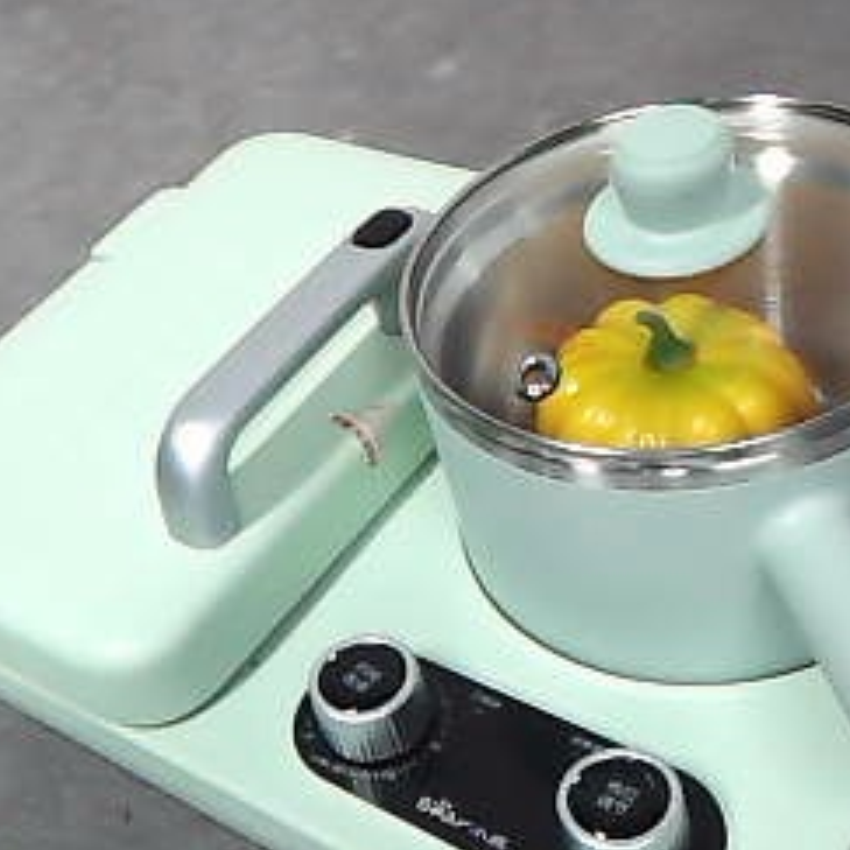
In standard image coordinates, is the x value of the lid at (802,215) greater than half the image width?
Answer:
yes
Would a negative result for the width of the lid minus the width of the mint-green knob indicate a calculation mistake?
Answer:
yes
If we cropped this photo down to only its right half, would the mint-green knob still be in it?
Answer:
yes
